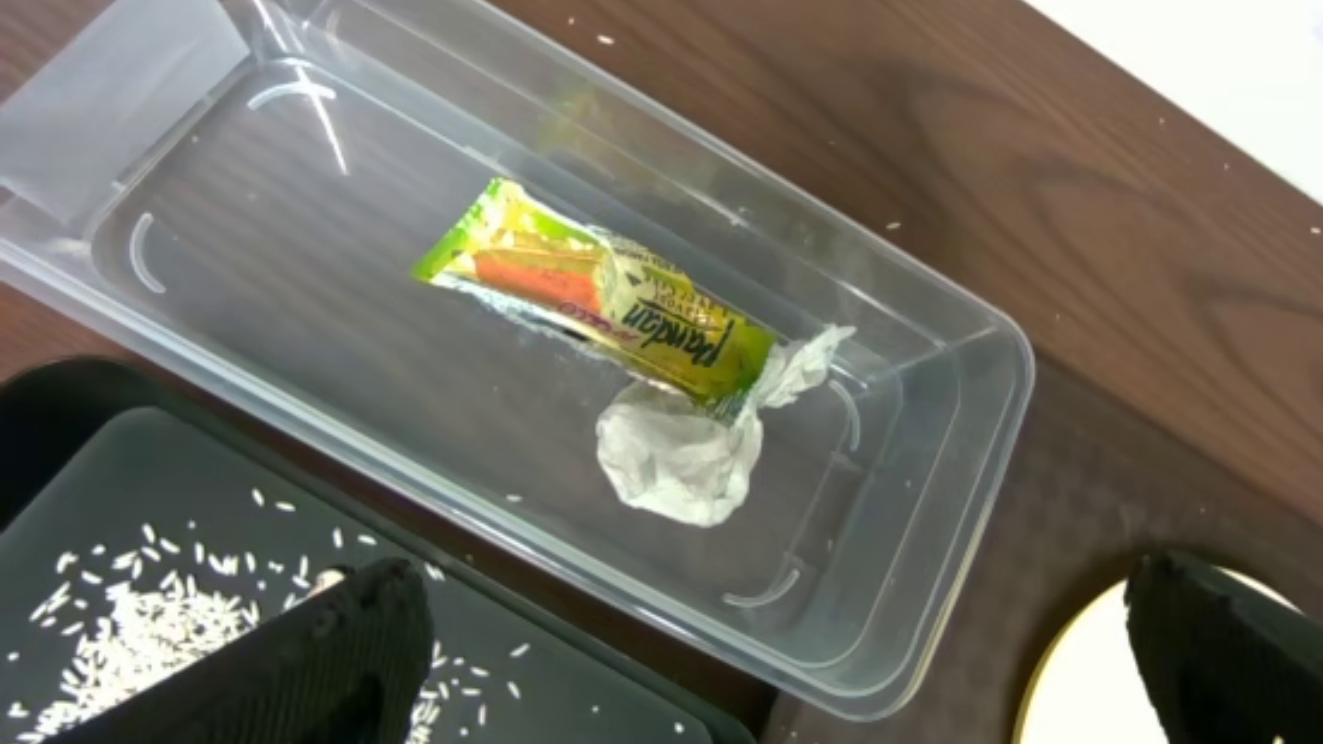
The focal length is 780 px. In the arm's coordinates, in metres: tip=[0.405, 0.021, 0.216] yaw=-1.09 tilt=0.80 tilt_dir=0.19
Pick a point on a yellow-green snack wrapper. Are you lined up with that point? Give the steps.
Yellow-green snack wrapper: pixel (584, 282)
Spot straight below the gripper: (609, 574)
Error right in the picture ≈ -0.017 m
Error up in the picture ≈ 0.107 m
Picture right, in the arm's axes = (cos(yaw), sin(yaw)) = (cos(-1.09), sin(-1.09)) = (0.462, -0.887)
Picture up, in the arm's axes = (-sin(yaw), cos(yaw)) = (0.887, 0.462)
Move = error right × picture right + error up × picture up = -0.017 × (0.462, -0.887) + 0.107 × (0.887, 0.462) = (0.087, 0.065) m
Goal = tip + move = (0.405, 0.021) + (0.087, 0.065) = (0.492, 0.086) m
Distance to move = √(0.087² + 0.065²) = 0.109 m
Lined up (within 0.02 m)? 0.109 ≥ 0.02, so no
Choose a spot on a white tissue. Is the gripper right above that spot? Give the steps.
White tissue: pixel (680, 459)
Spot straight below the gripper: (609, 574)
Error right in the picture ≈ 0.021 m
Error up in the picture ≈ 0.041 m
Picture right, in the arm's axes = (cos(yaw), sin(yaw)) = (cos(-1.09), sin(-1.09)) = (0.462, -0.887)
Picture up, in the arm's axes = (-sin(yaw), cos(yaw)) = (0.887, 0.462)
Move = error right × picture right + error up × picture up = 0.021 × (0.462, -0.887) + 0.041 × (0.887, 0.462) = (0.046, 0.000) m
Goal = tip + move = (0.405, 0.021) + (0.046, 0.000) = (0.451, 0.021) m
Distance to move = √(0.046² + 0.000²) = 0.046 m
Lined up (within 0.02 m)? 0.046 ≥ 0.02, so no
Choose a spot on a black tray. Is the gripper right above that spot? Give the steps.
Black tray: pixel (126, 462)
Spot straight below the gripper: (609, 574)
Error right in the picture ≈ -0.165 m
Error up in the picture ≈ 0.034 m
Picture right, in the arm's axes = (cos(yaw), sin(yaw)) = (cos(-1.09), sin(-1.09)) = (0.462, -0.887)
Picture up, in the arm's axes = (-sin(yaw), cos(yaw)) = (0.887, 0.462)
Move = error right × picture right + error up × picture up = -0.165 × (0.462, -0.887) + 0.034 × (0.887, 0.462) = (-0.046, 0.162) m
Goal = tip + move = (0.405, 0.021) + (-0.046, 0.162) = (0.359, 0.183) m
Distance to move = √((-0.046)² + 0.162²) = 0.168 m
Lined up (within 0.02 m)? 0.168 ≥ 0.02, so no
